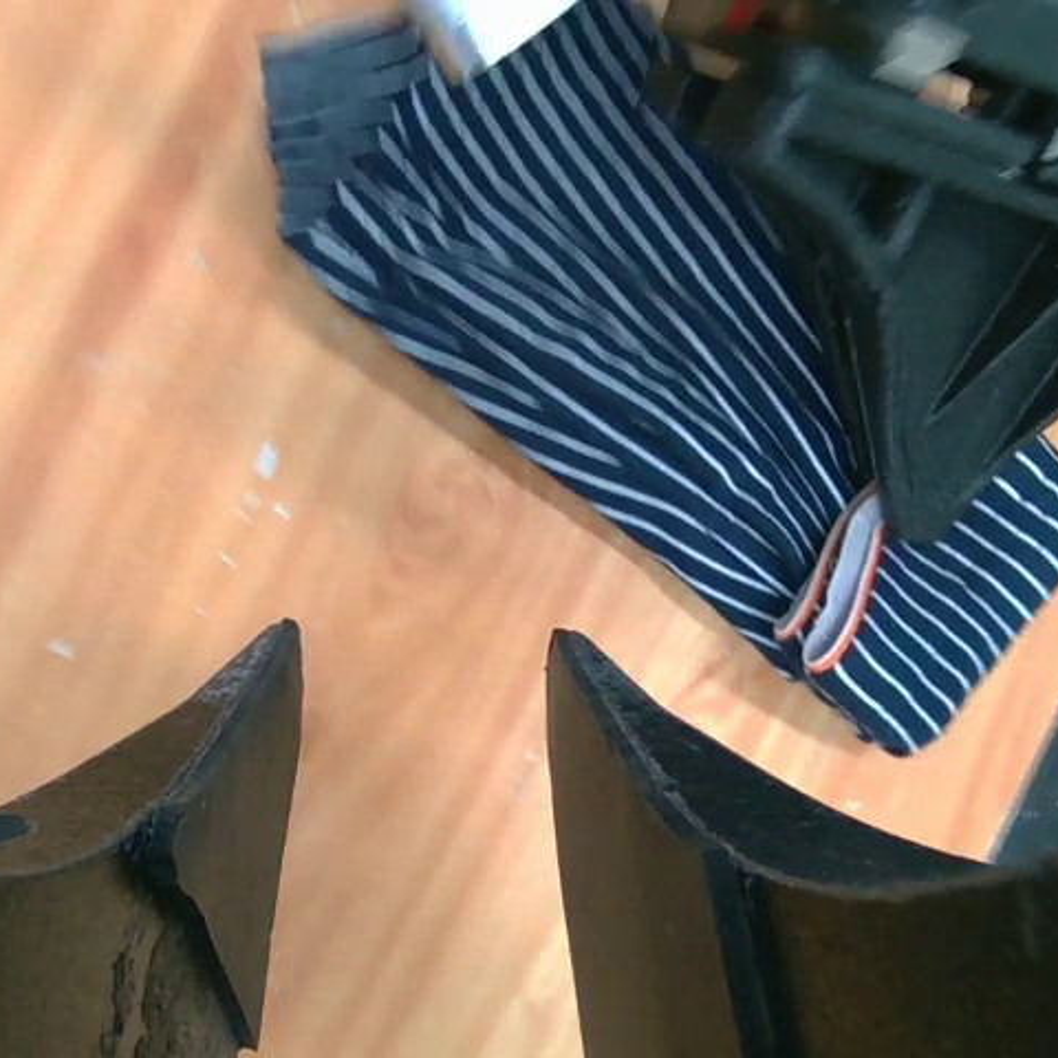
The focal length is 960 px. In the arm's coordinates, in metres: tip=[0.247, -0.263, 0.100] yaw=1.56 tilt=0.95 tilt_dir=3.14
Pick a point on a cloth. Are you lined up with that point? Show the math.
Cloth: pixel (510, 219)
Spot straight below the gripper: (430, 628)
Offset right in the image ≈ 0.018 m
Offset up in the image ≈ 0.098 m
Image right, in the arm's axes = (cos(yaw), sin(yaw)) = (cos(1.56), sin(1.56)) = (0.011, 1.000)
Image up, in the arm's axes = (-sin(yaw), cos(yaw)) = (-1.000, 0.011)
Move = offset right × image right + offset up × image up = 0.018 × (0.011, 1.000) + 0.098 × (-1.000, 0.011) = (-0.098, 0.019) m
New position = tip + move = (0.247, -0.263) + (-0.098, 0.019) = (0.149, -0.244) m
Distance to move = √((-0.098)² + 0.019²) = 0.100 m
Lined up (within 0.02 m)? 0.100 ≥ 0.02, so no
